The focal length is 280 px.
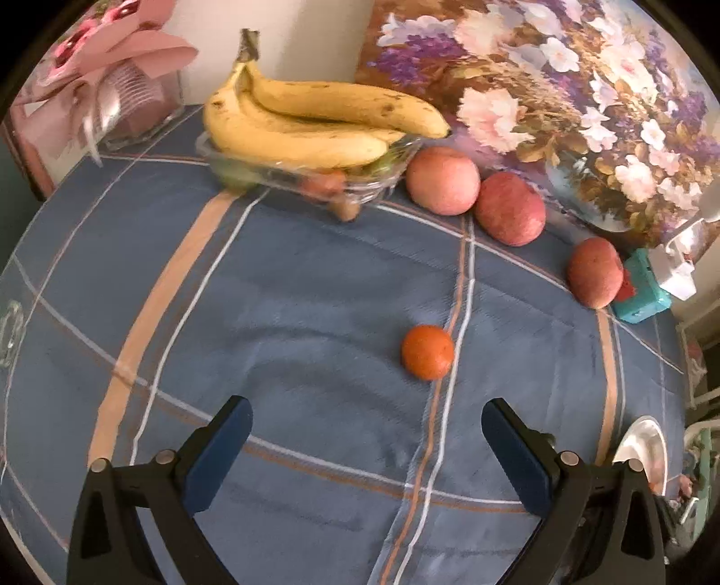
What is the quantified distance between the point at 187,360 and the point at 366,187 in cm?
17.7

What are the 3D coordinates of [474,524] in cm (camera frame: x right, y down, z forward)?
(8.1, 15.5, 14.8)

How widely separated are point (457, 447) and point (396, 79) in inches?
13.40

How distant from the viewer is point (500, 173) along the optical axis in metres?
0.228

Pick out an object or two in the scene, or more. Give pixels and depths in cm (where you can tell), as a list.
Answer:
- tangerine [428,352]: 17.1 cm
- glass dish [315,176]

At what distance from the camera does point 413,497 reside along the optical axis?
153 mm

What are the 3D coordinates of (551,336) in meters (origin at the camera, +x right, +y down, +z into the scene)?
(0.180, 0.020, 0.220)

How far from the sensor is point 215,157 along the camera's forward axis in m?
0.181

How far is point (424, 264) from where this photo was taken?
0.226 meters

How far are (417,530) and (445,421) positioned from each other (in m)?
0.082

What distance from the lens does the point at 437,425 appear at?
0.579ft

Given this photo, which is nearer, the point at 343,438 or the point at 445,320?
the point at 343,438

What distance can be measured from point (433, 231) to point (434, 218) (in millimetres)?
20

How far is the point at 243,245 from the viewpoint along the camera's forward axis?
206 millimetres

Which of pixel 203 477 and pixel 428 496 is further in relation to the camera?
pixel 428 496

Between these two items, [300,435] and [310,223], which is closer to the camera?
[300,435]

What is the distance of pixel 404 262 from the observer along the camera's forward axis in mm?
224

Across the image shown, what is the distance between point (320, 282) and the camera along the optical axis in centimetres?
20.4
